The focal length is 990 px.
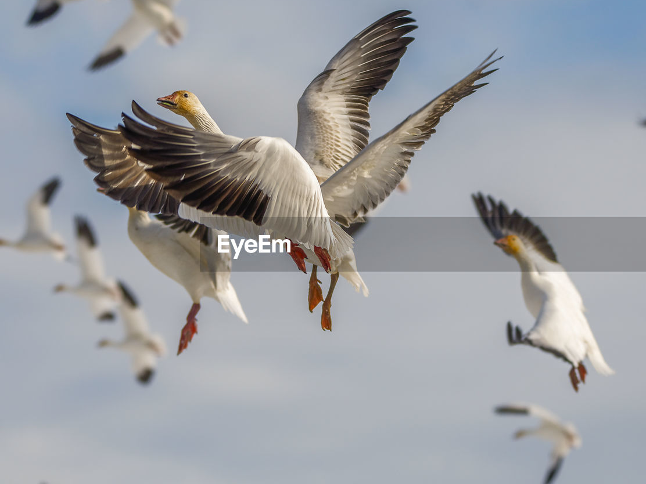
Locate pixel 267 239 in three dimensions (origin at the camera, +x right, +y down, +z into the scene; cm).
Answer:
(-60, -2, 1067)

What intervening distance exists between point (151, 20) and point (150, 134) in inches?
309

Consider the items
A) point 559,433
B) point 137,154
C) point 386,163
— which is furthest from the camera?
point 559,433

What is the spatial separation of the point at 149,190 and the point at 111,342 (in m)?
4.49

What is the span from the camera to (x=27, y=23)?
49.8 ft

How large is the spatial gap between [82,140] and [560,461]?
756cm

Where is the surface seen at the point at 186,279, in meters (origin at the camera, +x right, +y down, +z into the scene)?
(-2.02, 0.55, 14.62)

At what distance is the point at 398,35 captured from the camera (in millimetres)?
13002

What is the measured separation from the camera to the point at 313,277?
12.2 m

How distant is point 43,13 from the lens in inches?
605

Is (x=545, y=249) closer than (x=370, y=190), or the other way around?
(x=370, y=190)

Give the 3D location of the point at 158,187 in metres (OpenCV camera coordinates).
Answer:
(-1.88, -0.63, 11.35)

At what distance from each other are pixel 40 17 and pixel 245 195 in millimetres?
7691

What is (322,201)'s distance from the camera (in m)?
10.1

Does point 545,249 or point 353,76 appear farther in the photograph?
point 545,249

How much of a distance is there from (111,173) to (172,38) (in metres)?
4.93

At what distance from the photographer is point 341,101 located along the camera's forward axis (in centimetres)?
1272

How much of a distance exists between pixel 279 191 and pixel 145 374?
6.42m

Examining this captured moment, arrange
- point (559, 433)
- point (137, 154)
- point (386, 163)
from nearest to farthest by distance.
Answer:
point (137, 154) → point (386, 163) → point (559, 433)

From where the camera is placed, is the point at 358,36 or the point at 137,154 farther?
the point at 358,36

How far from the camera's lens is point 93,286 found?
49.0ft

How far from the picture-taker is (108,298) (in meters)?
15.1

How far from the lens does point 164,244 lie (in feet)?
47.9
